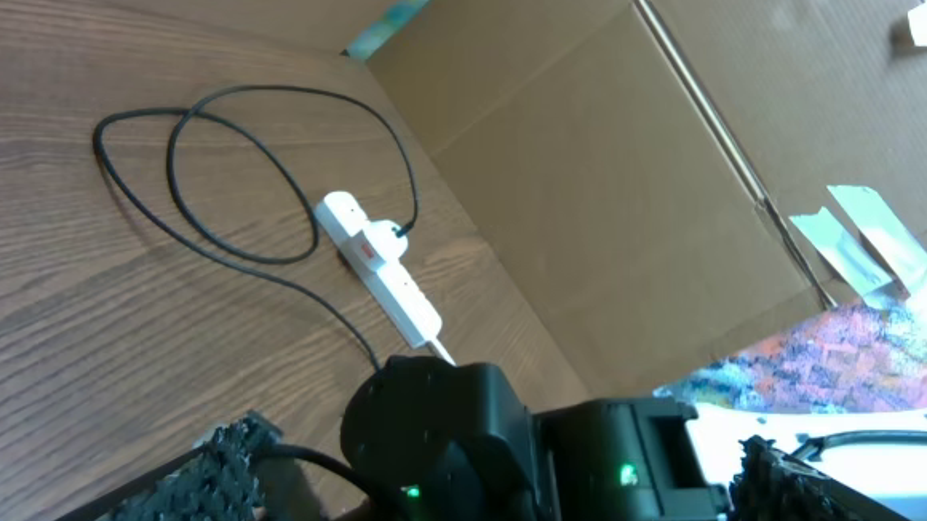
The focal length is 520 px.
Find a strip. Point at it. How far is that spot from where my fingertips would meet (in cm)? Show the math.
Where the fingertips would meet: pixel (494, 467), depth ≈ 9.5 cm
Strip: pixel (835, 242), depth ≈ 82.0 cm
Ahead = object depth - fingertip depth = 82.0 - 9.5 = 72.5 cm
Right of the fingertips ≈ 53.5 cm
Down from the fingertips ≈ -10.1 cm
Total distance = sqrt(ahead^2 + right^2 + down^2) = sqrt(72.5^2 + 53.5^2 + (-10.1)^2) = 90.7 cm
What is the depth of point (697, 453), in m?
0.26
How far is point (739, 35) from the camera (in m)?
0.77
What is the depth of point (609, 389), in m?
0.99
